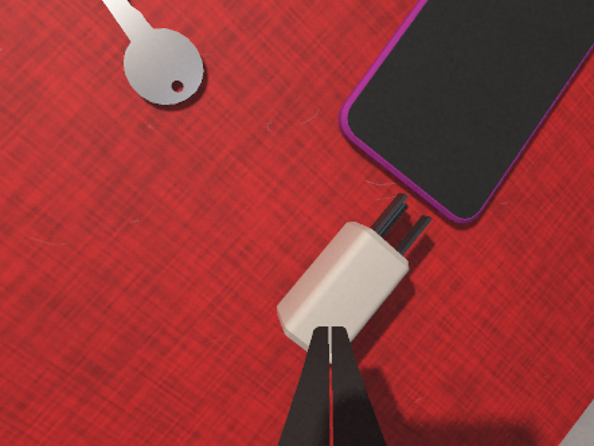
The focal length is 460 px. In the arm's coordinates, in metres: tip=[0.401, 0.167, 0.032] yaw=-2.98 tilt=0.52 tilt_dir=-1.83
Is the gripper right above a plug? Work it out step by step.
Plug: at (348, 278)
Where the gripper would land: (308, 300)
Offset right in the picture ~ 0.013 m
Offset up in the picture ~ 0.007 m
Picture right, in the arm's axes = (cos(yaw), sin(yaw)) = (cos(-2.98), sin(-2.98)) = (-0.987, -0.161)
Picture up, in the arm's axes = (-sin(yaw), cos(yaw)) = (0.161, -0.987)
Move = offset right * picture right + offset up * picture up = 0.013 * (-0.987, -0.161) + 0.007 * (0.161, -0.987) = (-0.012, -0.009) m
Goal = tip + move = (0.401, 0.167) + (-0.012, -0.009) = (0.389, 0.158) m
Distance to move = sqrt((-0.012)**2 + (-0.009)**2) = 0.015 m
Lined up (within 0.02 m)? 0.015 < 0.02, so yes
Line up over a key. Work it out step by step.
Key: at (149, 46)
Where the gripper would land: (308, 300)
Offset right in the picture ~ -0.048 m
Offset up in the picture ~ 0.085 m
Picture right, in the arm's axes = (cos(yaw), sin(yaw)) = (cos(-2.98), sin(-2.98)) = (-0.987, -0.161)
Picture up, in the arm's axes = (-sin(yaw), cos(yaw)) = (0.161, -0.987)
Move = offset right * picture right + offset up * picture up = -0.048 * (-0.987, -0.161) + 0.085 * (0.161, -0.987) = (0.061, -0.076) m
Goal = tip + move = (0.401, 0.167) + (0.061, -0.076) = (0.462, 0.091) m
Distance to move = sqrt(0.061**2 + (-0.076)**2) = 0.097 m
Lined up before the move (within 0.02 m)? 0.097 >= 0.02, so no
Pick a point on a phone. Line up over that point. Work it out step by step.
Phone: at (479, 73)
Where the gripper would land: (308, 300)
Offset right in the picture ~ 0.073 m
Offset up in the picture ~ 0.079 m
Picture right, in the arm's axes = (cos(yaw), sin(yaw)) = (cos(-2.98), sin(-2.98)) = (-0.987, -0.161)
Picture up, in the arm's axes = (-sin(yaw), cos(yaw)) = (0.161, -0.987)
Move = offset right * picture right + offset up * picture up = 0.073 * (-0.987, -0.161) + 0.079 * (0.161, -0.987) = (-0.059, -0.090) m
Goal = tip + move = (0.401, 0.167) + (-0.059, -0.090) = (0.342, 0.077) m
Distance to move = sqrt((-0.059)**2 + (-0.090)**2) = 0.108 m
Lined up before the move (within 0.02 m)? 0.108 >= 0.02, so no
